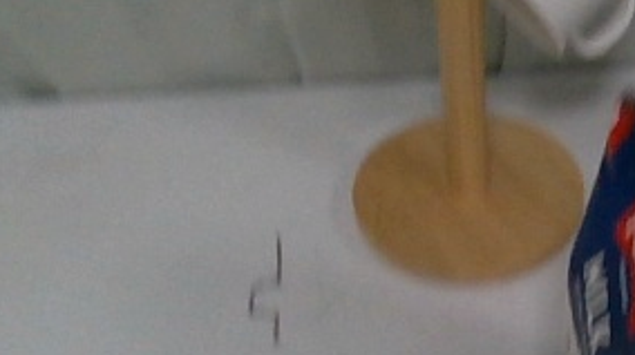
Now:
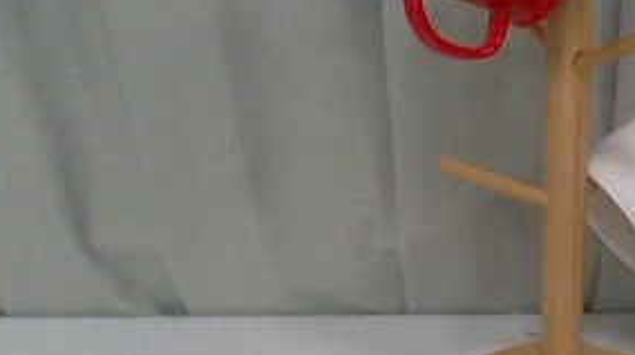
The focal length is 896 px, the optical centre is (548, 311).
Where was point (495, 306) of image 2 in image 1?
[397, 73]
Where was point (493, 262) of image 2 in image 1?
[389, 27]
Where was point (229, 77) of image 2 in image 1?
out of view
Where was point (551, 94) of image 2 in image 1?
out of view
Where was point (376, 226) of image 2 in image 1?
out of view
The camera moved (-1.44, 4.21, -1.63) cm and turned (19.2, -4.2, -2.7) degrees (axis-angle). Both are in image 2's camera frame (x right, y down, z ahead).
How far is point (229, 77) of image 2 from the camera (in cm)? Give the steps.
Same point in image 1: out of view, so can't triangulate
Depth ≈ 47.1 cm
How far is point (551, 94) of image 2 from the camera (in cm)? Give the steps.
Same point in image 1: out of view, so can't triangulate
Depth ≈ 39.2 cm
